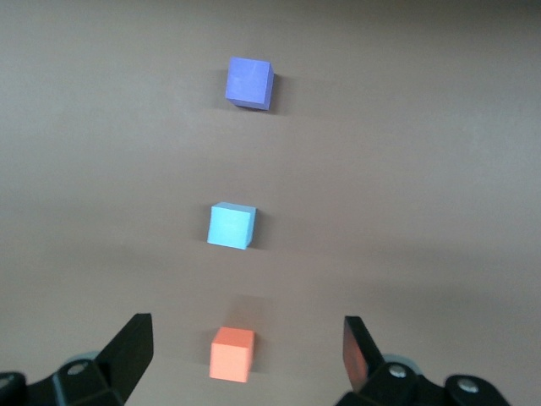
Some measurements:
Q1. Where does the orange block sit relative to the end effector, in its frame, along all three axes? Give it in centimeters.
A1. left: 5.2 centimetres, then down: 23.3 centimetres, then forward: 35.4 centimetres

